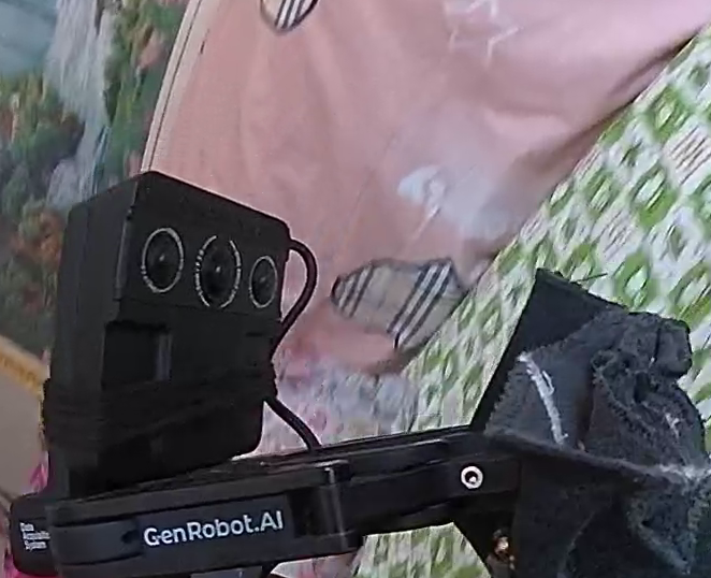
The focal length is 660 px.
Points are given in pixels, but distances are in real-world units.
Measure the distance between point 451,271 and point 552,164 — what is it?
15.7 cm

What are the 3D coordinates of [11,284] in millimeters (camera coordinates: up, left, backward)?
(52, 833, -1434)

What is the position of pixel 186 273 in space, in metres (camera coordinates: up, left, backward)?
(0.006, 0.049, -0.186)

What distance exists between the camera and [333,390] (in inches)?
33.02

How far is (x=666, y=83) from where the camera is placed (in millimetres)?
439

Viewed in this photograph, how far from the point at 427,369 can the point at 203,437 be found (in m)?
0.517

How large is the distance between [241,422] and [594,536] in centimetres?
13.8

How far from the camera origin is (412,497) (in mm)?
133

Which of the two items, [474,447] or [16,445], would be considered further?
[16,445]

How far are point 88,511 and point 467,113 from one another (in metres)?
0.485

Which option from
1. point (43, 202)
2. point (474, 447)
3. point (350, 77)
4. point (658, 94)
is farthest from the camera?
point (43, 202)

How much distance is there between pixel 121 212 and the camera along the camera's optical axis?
0.166 m

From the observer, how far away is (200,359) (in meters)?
0.192

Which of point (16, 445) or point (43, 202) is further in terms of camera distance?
point (16, 445)

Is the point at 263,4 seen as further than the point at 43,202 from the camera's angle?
No

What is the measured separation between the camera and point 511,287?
1.859ft

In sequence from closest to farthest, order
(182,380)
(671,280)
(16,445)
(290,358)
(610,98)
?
(182,380), (671,280), (610,98), (290,358), (16,445)

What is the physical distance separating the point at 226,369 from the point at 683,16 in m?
0.438

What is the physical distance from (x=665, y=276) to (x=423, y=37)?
285 mm

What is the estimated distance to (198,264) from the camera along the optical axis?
0.191m

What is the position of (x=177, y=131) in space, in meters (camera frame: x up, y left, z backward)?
(0.210, 0.241, -0.840)

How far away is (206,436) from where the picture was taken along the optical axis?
0.193m

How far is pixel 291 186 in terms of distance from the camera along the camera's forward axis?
26.26 inches
